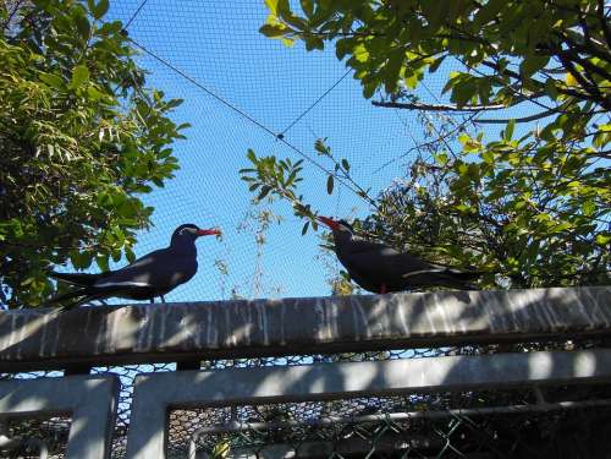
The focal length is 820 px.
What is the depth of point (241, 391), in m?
1.264
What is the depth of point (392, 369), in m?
1.294
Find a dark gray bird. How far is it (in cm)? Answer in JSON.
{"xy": [141, 272], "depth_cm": 167.5}
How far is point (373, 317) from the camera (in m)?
1.342
